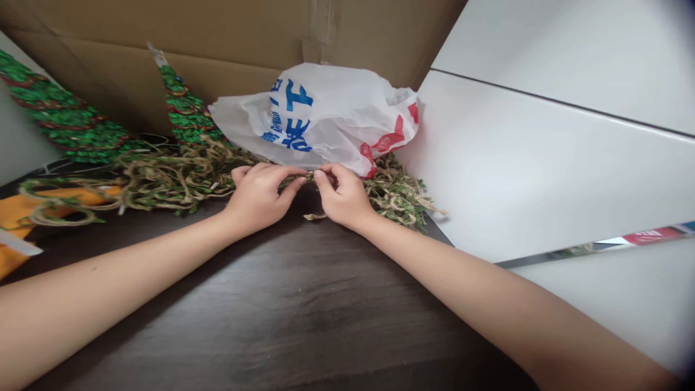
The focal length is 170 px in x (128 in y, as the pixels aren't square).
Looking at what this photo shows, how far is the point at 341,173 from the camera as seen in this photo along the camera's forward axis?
237 millimetres

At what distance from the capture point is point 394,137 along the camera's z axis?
264 mm

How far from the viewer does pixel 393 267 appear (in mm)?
234

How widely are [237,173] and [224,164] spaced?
90mm

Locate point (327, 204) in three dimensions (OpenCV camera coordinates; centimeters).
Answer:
(-1.9, 1.4, 23.2)

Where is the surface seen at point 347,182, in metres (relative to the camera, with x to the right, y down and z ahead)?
(0.009, -0.025, 0.232)

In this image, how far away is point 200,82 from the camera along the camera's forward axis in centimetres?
40.1

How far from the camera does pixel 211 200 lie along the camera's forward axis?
27.3 cm

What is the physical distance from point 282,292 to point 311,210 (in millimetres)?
139

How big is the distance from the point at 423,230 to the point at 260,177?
27.0 cm

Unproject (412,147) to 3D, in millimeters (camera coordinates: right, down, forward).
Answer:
(140, -126, 336)

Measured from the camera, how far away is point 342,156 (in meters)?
0.298

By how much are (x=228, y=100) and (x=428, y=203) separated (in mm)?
331

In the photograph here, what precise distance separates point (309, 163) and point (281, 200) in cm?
12.0

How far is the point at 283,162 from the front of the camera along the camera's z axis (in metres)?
0.293

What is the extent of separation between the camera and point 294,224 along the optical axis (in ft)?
0.855

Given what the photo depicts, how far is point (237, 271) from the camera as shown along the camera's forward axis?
202 mm
